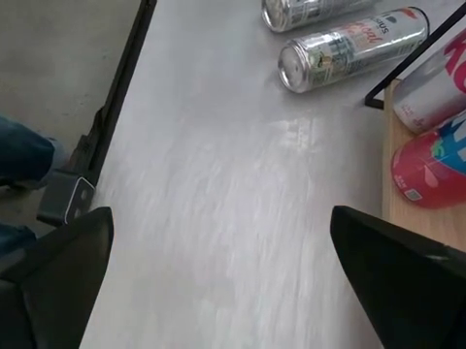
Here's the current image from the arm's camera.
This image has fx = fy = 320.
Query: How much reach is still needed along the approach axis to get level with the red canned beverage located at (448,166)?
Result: Roughly 116 millimeters.
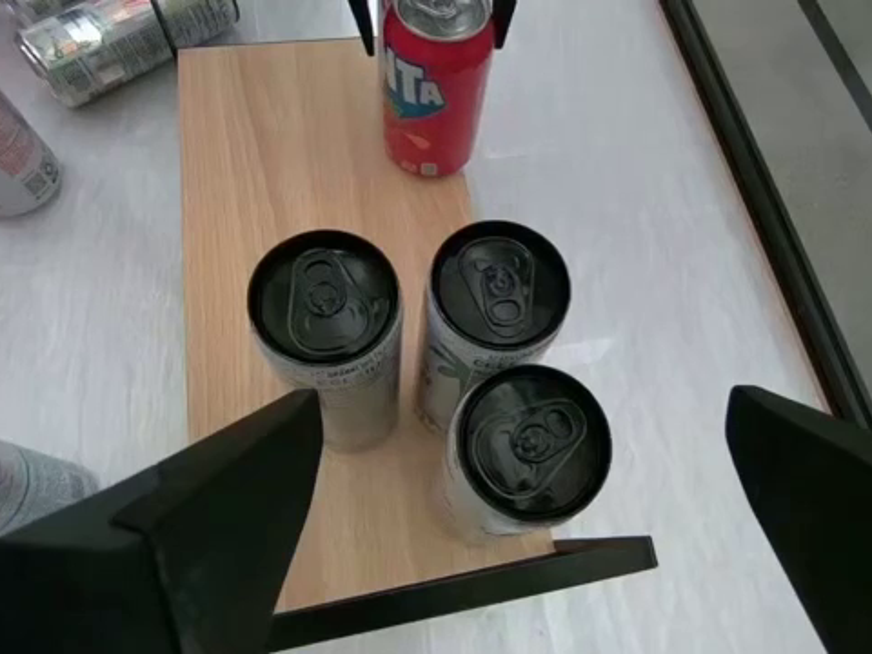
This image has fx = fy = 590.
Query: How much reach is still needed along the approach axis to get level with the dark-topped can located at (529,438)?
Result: Roughly 80 millimeters.
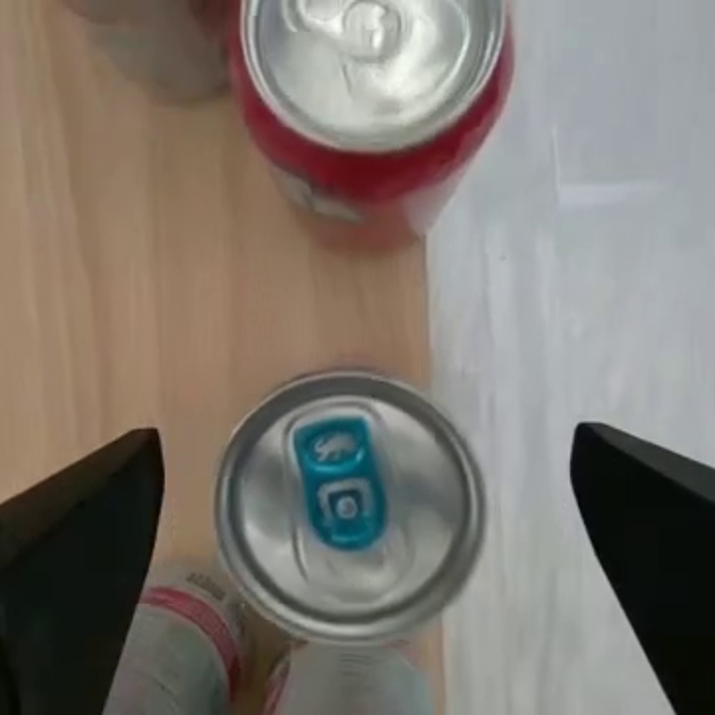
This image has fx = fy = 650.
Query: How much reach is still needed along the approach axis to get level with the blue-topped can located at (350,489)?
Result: Roughly 6 millimeters.
